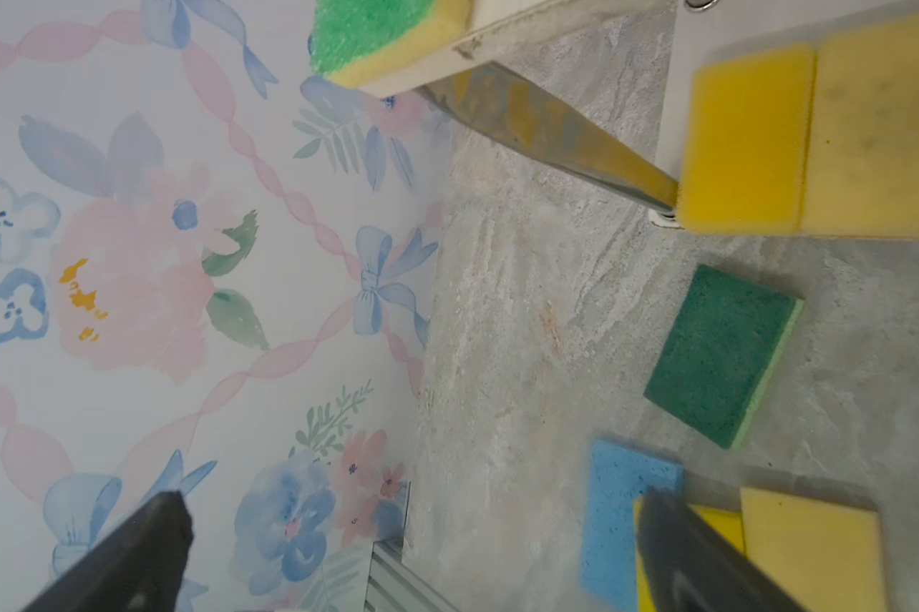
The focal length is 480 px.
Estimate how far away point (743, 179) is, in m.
0.31
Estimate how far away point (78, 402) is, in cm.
45.6
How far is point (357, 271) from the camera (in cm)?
66.1
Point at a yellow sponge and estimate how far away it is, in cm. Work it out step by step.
Position in the image: (895, 150)
Edge pixels: (888, 236), (903, 19)
Size in the image = √((903 - 888)² + (236 - 19)²) = 218 px
Real size ≈ 11.6 cm
Depth = focal length · real size / size in the image = 480 · 11.6 / 218 = 25.5 cm
